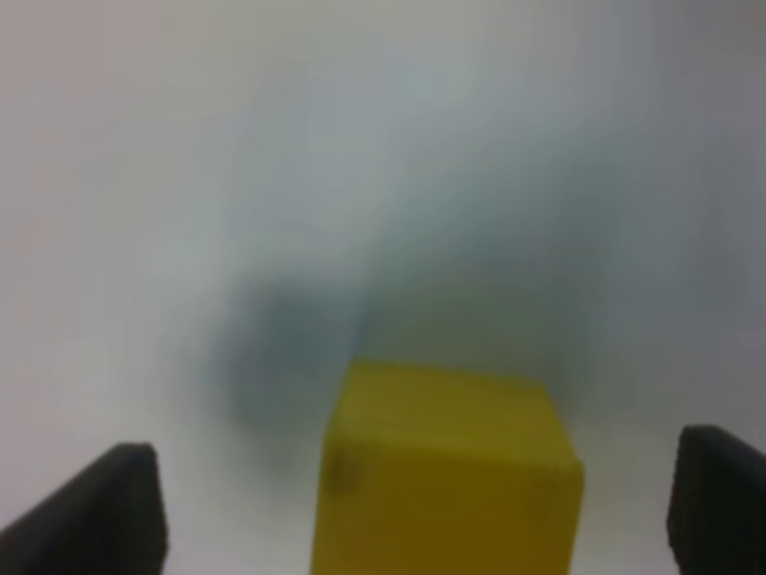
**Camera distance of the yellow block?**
Close to 0.111 m.

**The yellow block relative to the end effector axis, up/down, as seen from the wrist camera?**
I'd say 0.006 m up.

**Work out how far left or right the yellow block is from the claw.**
Estimate: 0.007 m to the right.

